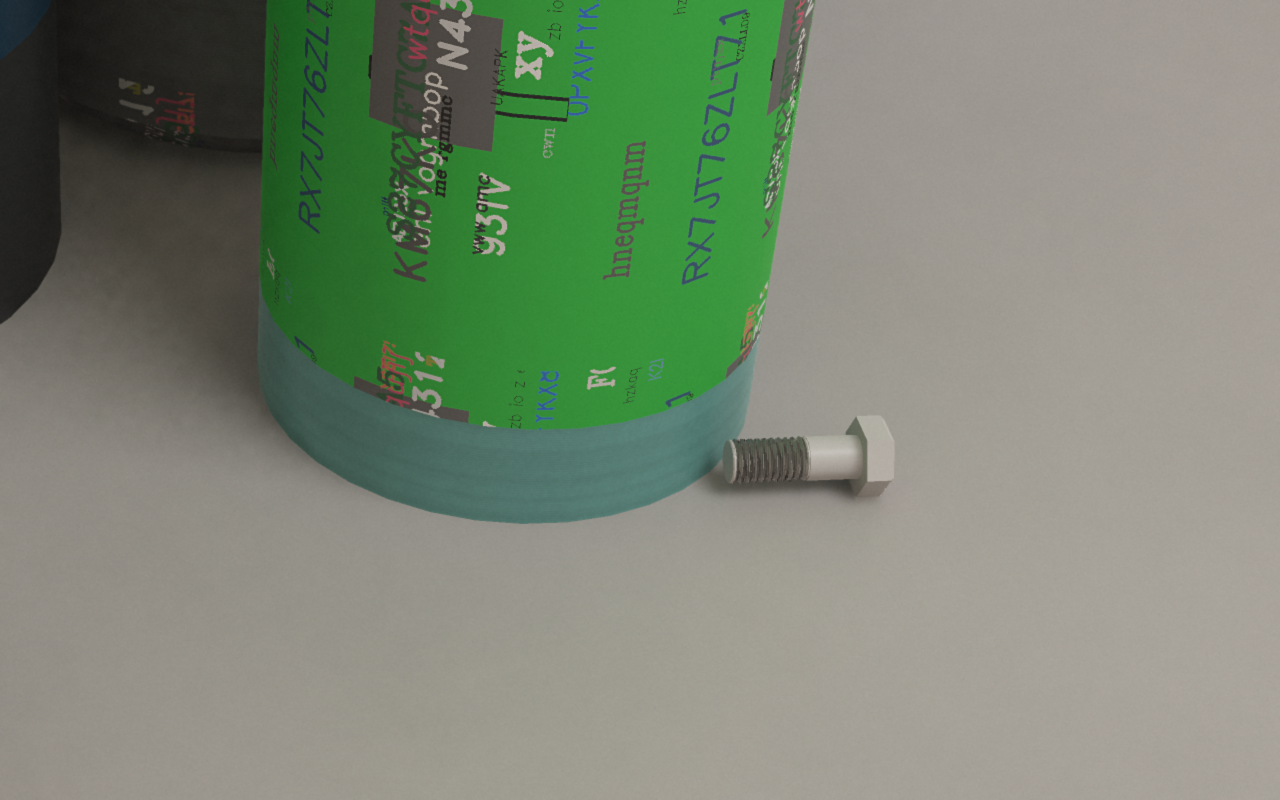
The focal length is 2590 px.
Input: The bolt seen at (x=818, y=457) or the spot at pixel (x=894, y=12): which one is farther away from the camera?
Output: spot at pixel (x=894, y=12)
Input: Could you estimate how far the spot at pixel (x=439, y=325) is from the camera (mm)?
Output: 315
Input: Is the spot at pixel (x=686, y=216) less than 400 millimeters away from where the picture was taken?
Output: Yes.
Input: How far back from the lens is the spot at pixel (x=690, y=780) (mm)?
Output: 296
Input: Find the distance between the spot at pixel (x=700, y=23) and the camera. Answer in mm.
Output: 296
